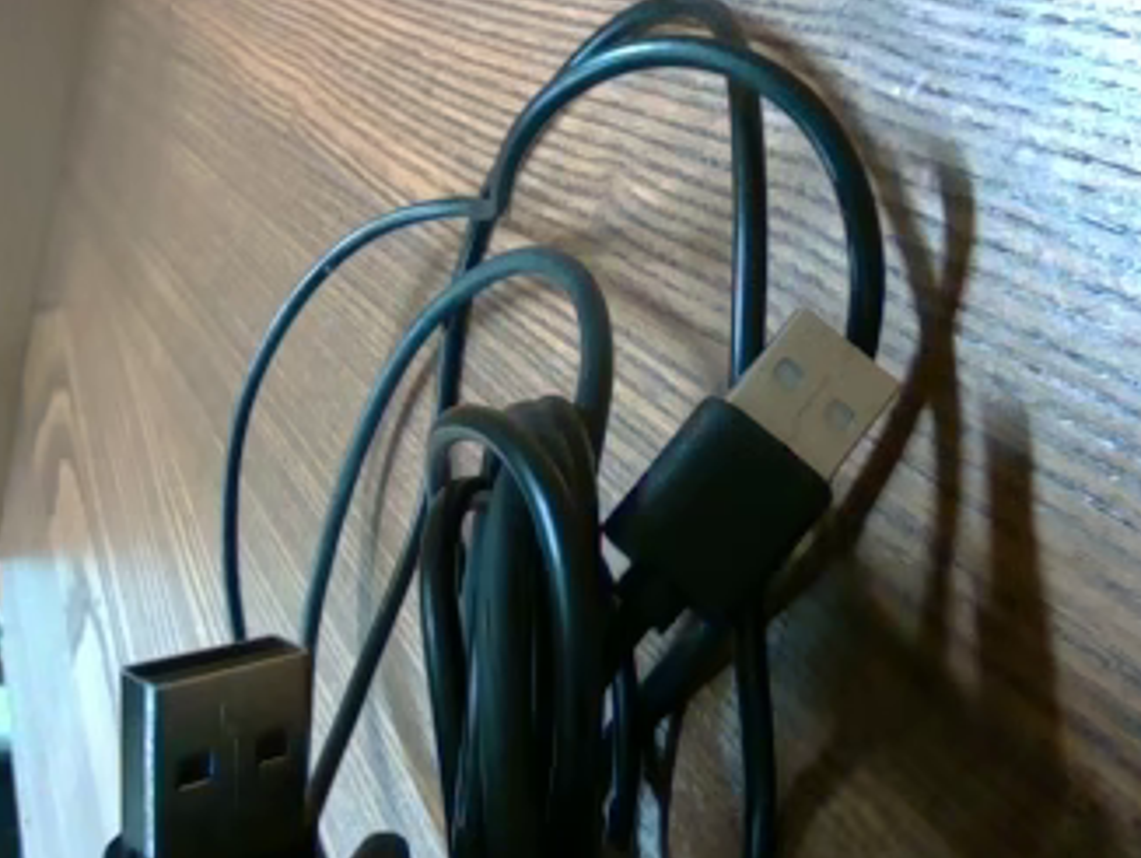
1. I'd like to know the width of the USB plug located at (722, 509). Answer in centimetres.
1.4 centimetres
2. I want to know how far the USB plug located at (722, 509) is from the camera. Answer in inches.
Maybe 4.0 inches.
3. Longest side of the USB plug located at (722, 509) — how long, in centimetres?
It's about 3.1 centimetres long.
